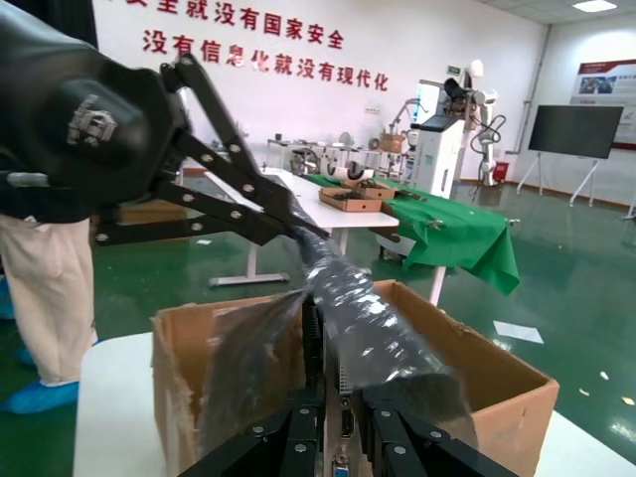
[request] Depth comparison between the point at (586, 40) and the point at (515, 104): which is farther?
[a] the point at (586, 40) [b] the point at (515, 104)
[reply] b
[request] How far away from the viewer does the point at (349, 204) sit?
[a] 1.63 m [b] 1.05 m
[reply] a
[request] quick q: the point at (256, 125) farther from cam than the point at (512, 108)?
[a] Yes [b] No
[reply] b
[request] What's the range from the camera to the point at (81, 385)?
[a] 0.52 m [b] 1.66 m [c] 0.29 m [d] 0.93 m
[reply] a
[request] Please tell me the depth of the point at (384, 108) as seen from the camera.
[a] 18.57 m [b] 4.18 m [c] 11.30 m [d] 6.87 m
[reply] d
